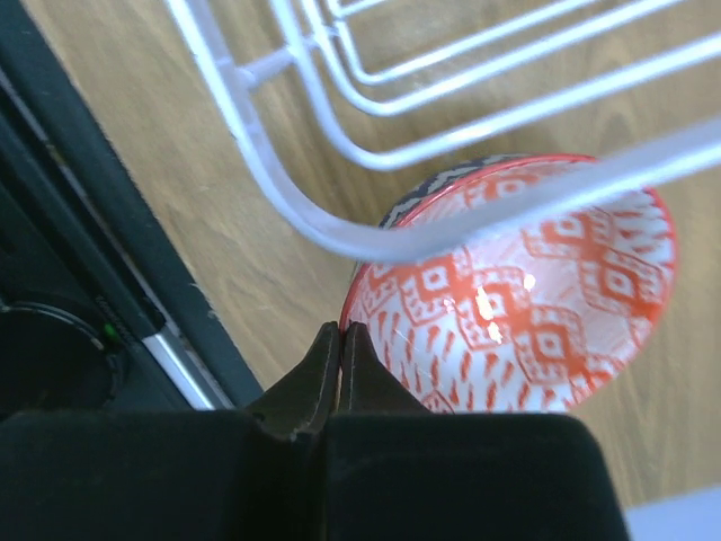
Input: distance from camera to the pink bowl at (x=508, y=293)?
(A) 0.085m
(B) 0.184m
Output: B
Input: distance from camera to point (x=64, y=400)?
(A) 0.106m
(B) 0.168m
Output: B
Input: distance from camera to point (x=632, y=377)?
(A) 0.244m
(B) 0.462m
Output: A
Input: distance from camera to point (x=318, y=55)?
(A) 0.159m
(B) 0.077m
Output: A
Input: distance from camera to point (x=365, y=464) (m)?
Output: 0.032m
Input: distance from camera to point (x=535, y=86)?
(A) 0.168m
(B) 0.116m
(C) 0.354m
(D) 0.244m
Output: A
Input: Estimate how far from the lens point (x=105, y=168) is.
(A) 0.121m
(B) 0.183m
(C) 0.278m
Output: B
Input: Estimate the real-world distance between point (x=365, y=464) and the pink bowl at (x=508, y=293).
(A) 0.675m
(B) 0.332m
(C) 0.163m
Output: C
